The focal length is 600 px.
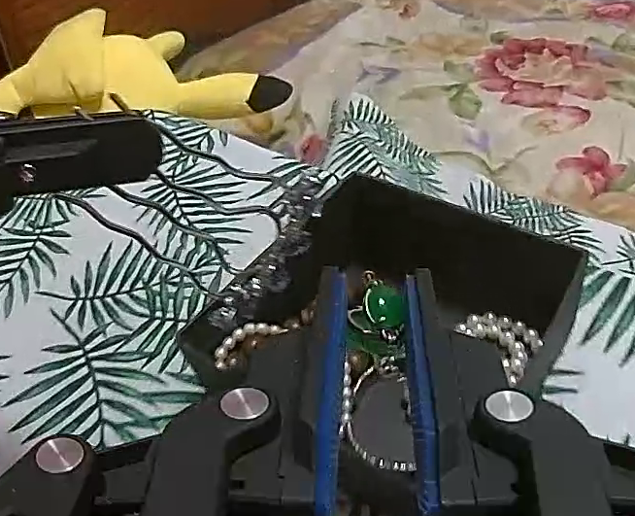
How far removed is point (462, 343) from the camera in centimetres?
10.0

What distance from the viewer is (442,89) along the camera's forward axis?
998 millimetres

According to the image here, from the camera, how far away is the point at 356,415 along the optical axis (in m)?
0.266

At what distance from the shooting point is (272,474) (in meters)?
0.077

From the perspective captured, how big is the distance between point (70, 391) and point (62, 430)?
0.082ft

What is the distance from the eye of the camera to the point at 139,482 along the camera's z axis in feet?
0.249

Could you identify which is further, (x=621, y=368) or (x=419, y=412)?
(x=621, y=368)

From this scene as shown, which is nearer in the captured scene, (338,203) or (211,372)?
(211,372)

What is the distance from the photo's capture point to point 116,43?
0.749m

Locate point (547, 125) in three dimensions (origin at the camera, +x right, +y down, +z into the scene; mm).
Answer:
(361, -201, 877)

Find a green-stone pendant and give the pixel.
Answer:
(379,313)

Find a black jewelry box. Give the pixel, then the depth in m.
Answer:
[481, 259], 0.277 m

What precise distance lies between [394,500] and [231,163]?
286 millimetres

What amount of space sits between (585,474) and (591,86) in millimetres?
1031

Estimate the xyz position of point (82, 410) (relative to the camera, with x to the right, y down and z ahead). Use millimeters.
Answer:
(-123, 84, 291)

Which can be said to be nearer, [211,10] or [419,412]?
[419,412]

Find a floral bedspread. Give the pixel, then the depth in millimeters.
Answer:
[592,89], 935 millimeters

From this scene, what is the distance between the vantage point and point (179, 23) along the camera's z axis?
1.170 metres

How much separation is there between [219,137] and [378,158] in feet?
1.047

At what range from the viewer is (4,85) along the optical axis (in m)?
0.682
